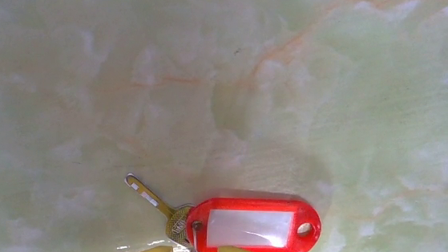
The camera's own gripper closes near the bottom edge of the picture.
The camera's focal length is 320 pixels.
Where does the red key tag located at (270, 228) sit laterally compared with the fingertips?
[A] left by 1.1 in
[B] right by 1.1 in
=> B
